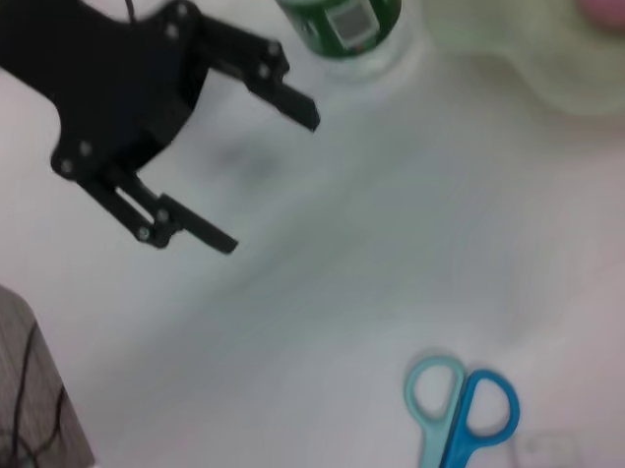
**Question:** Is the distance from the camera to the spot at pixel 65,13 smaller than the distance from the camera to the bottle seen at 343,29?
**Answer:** yes

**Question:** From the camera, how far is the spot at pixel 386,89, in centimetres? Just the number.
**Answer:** 33.5

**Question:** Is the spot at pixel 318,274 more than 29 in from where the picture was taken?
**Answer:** no

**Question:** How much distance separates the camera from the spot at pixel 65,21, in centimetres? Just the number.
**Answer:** 22.0

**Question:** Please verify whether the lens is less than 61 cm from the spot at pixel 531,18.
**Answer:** yes

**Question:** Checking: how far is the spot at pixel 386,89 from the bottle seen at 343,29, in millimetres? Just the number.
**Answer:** 53

